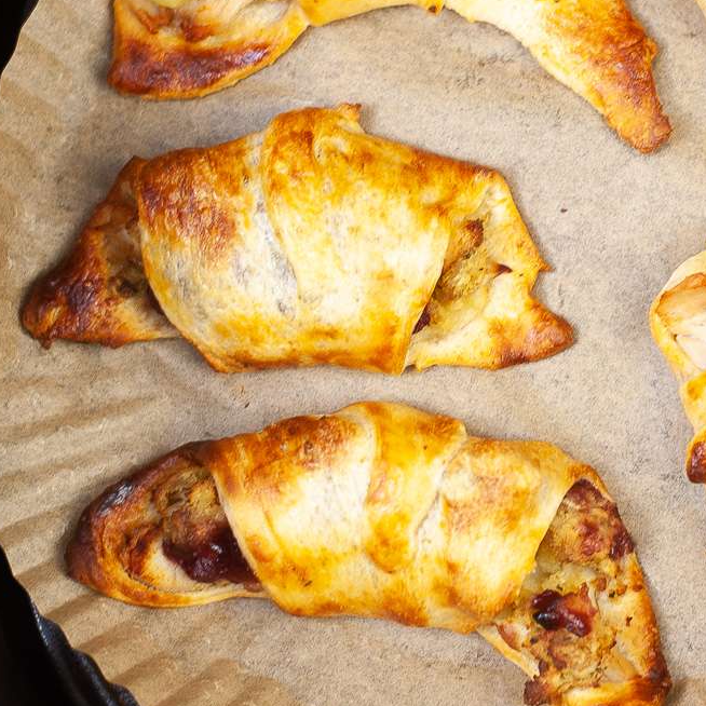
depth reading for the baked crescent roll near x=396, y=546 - 32.7 cm
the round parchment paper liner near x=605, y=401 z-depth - 34.4 cm
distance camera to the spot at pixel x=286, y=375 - 34.5 cm
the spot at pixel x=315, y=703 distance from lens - 33.5 cm
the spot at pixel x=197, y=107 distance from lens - 34.4 cm
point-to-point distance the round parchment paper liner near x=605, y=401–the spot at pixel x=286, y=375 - 5.7 cm
